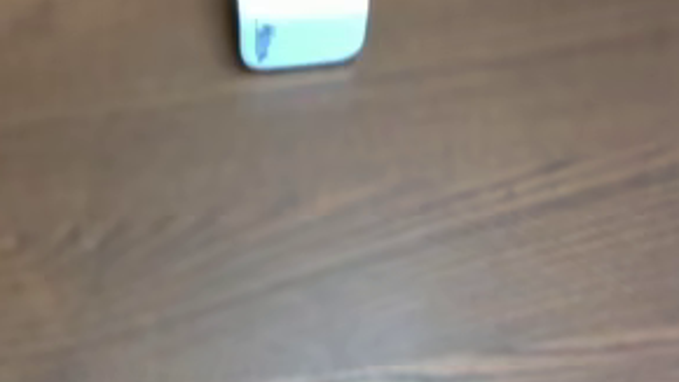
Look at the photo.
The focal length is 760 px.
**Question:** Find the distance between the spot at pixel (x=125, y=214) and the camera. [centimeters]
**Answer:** 48.2cm

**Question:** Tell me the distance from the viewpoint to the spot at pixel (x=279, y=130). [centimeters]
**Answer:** 53.0cm

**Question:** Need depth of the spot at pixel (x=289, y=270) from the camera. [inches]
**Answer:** 18.8in

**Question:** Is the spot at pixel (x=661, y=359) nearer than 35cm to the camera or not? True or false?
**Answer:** false

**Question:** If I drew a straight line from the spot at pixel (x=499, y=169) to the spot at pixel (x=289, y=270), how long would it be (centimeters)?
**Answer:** 16.1cm

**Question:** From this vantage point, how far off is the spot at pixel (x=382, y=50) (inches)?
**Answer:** 22.7in

